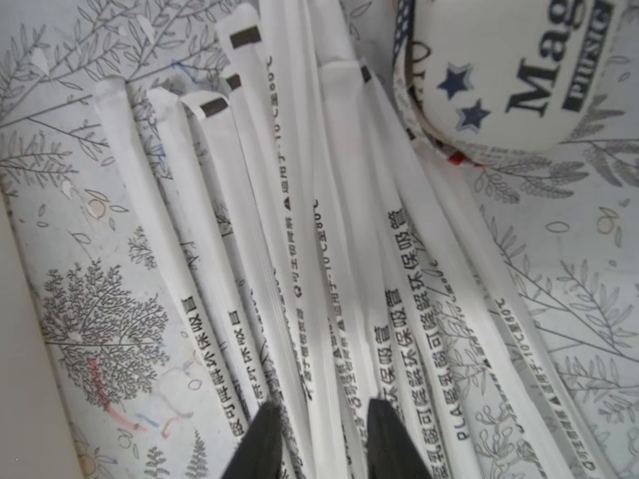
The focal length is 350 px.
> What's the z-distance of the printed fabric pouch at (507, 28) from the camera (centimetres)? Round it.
9 centimetres
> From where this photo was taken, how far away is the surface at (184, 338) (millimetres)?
153 millimetres
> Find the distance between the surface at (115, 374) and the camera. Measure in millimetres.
159 millimetres
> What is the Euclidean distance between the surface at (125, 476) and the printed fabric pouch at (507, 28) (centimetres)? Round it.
22 centimetres
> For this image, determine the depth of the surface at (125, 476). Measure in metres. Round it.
0.17 metres
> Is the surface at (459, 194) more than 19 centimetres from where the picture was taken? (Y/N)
N
